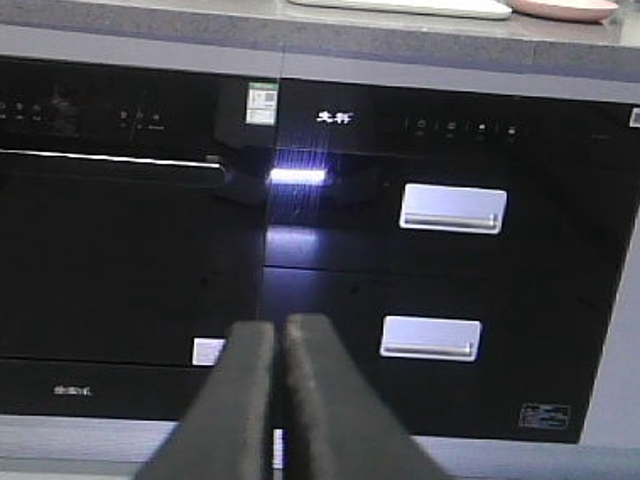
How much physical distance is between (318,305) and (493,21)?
0.535m

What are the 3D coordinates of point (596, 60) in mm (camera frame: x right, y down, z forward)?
(401, -262, 1230)

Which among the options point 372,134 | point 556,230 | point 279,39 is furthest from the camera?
point 556,230

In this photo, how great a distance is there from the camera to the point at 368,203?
4.301ft

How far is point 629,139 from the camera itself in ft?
4.282

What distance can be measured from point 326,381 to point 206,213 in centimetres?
120.1

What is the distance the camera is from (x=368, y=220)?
1.323 meters

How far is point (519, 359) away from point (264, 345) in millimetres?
1407

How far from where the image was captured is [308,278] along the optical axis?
4.449 ft

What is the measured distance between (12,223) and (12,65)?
0.245 metres

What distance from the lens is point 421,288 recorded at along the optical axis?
1.385 metres

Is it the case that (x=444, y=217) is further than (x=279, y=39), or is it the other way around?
(x=444, y=217)

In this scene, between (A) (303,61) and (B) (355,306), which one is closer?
(A) (303,61)

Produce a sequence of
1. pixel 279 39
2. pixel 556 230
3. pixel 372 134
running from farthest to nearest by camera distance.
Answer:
pixel 556 230
pixel 372 134
pixel 279 39

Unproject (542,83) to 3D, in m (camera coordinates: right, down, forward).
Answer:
(0.330, -0.232, 1.252)

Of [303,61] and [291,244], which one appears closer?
[303,61]

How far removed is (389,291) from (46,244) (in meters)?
0.547

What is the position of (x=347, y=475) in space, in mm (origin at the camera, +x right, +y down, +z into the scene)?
(2, 22, 80)

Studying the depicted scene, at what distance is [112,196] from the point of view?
49.24 inches

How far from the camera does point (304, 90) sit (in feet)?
4.007

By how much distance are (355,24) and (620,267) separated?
59.8cm

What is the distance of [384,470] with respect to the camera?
0.081m

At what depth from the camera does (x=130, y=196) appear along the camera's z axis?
1.254 metres
